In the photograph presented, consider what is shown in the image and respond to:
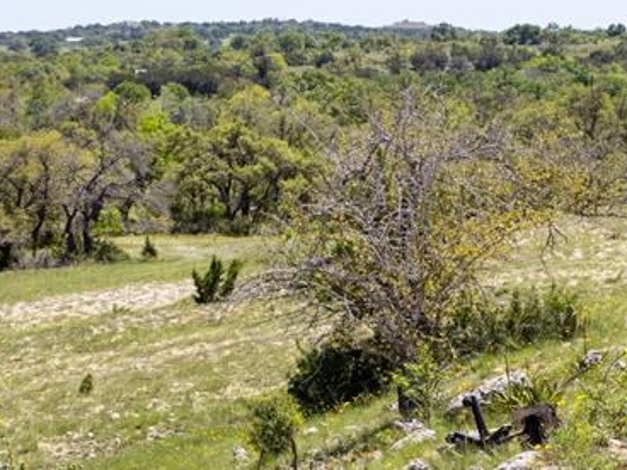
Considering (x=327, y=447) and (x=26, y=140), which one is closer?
(x=327, y=447)

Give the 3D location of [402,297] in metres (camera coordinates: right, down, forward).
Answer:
(1.85, 1.27, 20.53)

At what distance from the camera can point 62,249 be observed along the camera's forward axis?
63637 mm

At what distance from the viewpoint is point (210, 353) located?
3006 centimetres

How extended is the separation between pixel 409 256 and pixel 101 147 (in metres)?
54.4

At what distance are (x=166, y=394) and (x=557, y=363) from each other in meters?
11.3

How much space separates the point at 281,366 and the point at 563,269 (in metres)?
12.2

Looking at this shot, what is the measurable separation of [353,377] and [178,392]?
541 centimetres

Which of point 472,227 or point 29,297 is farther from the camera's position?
point 29,297

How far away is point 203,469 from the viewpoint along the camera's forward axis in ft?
60.9

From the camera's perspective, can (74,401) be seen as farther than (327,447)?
Yes

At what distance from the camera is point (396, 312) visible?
20.4 meters

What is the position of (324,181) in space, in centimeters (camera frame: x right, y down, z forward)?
(28, -126, 2338)

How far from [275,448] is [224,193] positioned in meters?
63.5

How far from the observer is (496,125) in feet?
87.7

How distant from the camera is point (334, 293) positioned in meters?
21.5

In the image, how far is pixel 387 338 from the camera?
2087 centimetres

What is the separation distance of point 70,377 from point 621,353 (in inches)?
717

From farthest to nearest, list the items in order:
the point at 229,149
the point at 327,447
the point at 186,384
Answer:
the point at 229,149 → the point at 186,384 → the point at 327,447

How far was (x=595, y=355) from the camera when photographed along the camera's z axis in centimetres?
1692

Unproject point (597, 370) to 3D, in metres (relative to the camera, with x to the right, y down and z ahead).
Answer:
(4.59, 2.18, 16.07)

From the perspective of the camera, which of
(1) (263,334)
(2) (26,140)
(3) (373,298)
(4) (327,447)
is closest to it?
(4) (327,447)

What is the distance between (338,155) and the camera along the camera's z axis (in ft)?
75.4
